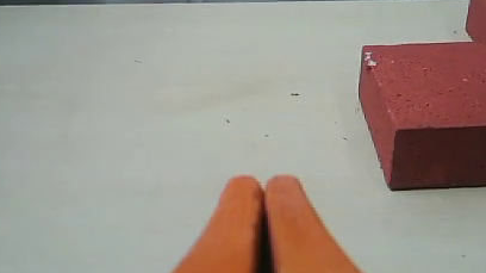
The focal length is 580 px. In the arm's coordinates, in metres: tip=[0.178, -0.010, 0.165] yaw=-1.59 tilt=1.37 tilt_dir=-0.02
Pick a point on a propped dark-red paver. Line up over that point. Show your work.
Propped dark-red paver: at (466, 113)
Where the gripper would land: below the picture
Gap right in the picture ~ 0.140 m
Gap up in the picture ~ 0.233 m
Picture right, in the arm's axes = (cos(yaw), sin(yaw)) = (cos(-1.59), sin(-1.59)) = (-0.019, -1.000)
Picture up, in the arm's axes = (-sin(yaw), cos(yaw)) = (1.000, -0.019)
Move = gap right * picture right + gap up * picture up = 0.140 * (-0.019, -1.000) + 0.233 * (1.000, -0.019) = (0.230, -0.144) m
New position = tip + move = (0.178, -0.010) + (0.230, -0.144) = (0.408, -0.154) m
Distance to move = sqrt(0.230**2 + (-0.144)**2) = 0.271 m
Lined up already (within 0.02 m)? 0.271 >= 0.02, so no
